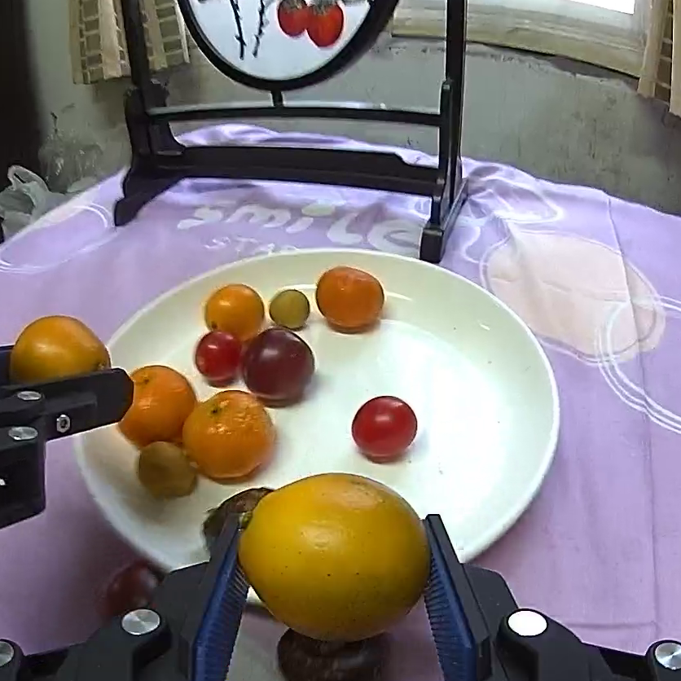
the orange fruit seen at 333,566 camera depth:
9.3cm.
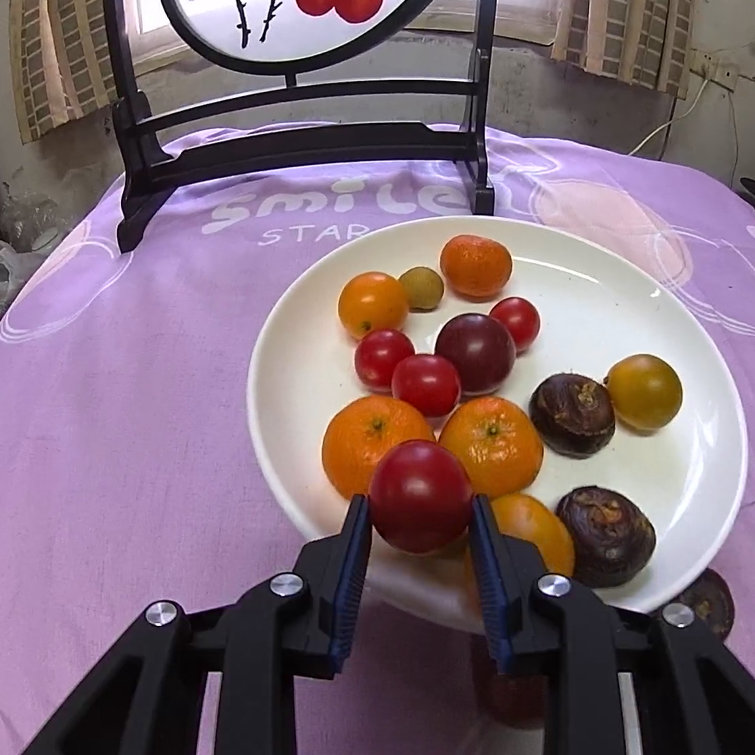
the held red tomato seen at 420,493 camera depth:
10.5cm.
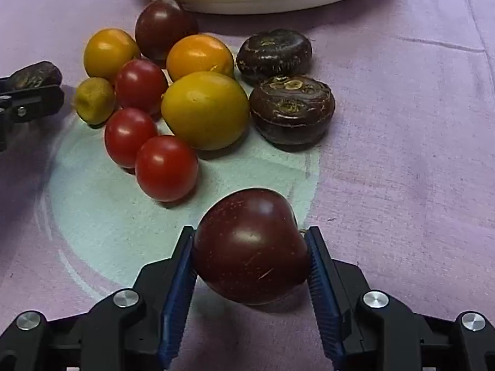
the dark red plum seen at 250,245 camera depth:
9.5cm.
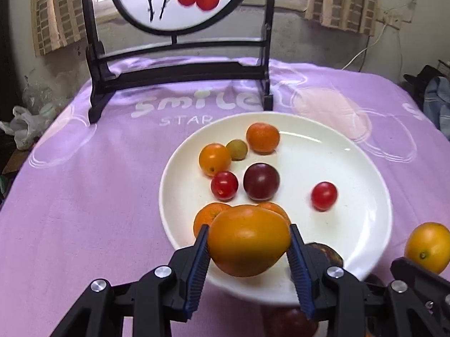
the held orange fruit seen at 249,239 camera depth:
9.6cm.
